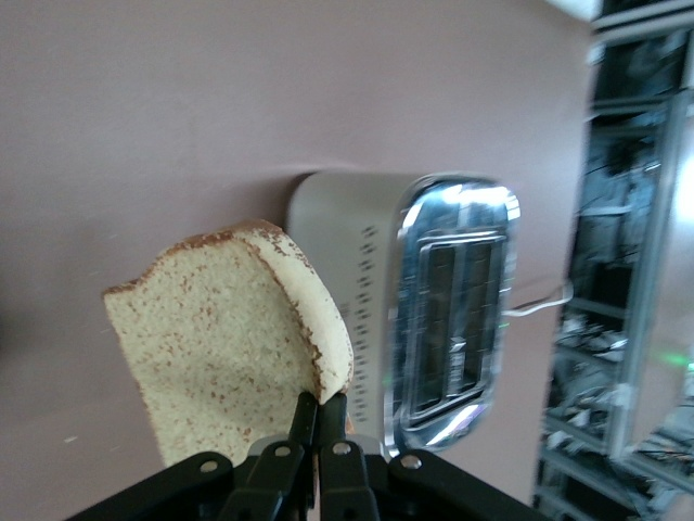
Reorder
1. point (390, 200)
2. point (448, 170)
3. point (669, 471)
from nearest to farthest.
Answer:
point (390, 200), point (448, 170), point (669, 471)

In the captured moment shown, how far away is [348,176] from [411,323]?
0.493ft

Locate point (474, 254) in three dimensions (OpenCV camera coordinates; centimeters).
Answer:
(10.8, -0.7, 36.2)

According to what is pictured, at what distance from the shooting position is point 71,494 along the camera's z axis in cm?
36.1

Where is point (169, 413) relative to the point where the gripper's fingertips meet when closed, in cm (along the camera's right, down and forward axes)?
(-7.2, 0.9, 2.8)

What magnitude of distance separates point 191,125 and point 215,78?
0.05 meters

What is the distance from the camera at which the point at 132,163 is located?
0.34 metres

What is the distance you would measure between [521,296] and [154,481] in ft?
2.52

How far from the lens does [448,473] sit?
104 mm

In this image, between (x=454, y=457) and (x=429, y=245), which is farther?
(x=454, y=457)

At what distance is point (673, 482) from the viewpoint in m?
1.35

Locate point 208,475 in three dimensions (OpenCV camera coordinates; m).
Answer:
(-0.035, 0.054, 0.105)

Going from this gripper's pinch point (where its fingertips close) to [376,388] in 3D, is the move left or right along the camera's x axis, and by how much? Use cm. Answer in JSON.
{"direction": "right", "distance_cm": 3.3}

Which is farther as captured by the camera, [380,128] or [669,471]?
[669,471]

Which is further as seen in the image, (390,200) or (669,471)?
(669,471)

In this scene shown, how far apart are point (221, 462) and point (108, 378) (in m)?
0.31

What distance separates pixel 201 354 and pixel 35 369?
24.7 cm

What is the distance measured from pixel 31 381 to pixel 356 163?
368mm

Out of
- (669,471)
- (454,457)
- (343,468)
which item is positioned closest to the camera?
(343,468)

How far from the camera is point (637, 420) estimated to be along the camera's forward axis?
1.40 m

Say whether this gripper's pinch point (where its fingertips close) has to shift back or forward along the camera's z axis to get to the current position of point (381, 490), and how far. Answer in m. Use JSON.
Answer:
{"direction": "back", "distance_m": 0.057}

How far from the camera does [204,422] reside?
0.18m

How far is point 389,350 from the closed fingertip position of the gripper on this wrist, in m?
0.16

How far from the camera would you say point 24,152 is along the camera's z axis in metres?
0.30

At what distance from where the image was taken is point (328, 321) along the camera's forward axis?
15.4 cm

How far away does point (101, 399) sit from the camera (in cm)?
36.2

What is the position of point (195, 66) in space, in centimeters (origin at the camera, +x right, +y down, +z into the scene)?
(-13.3, -16.9, 36.1)
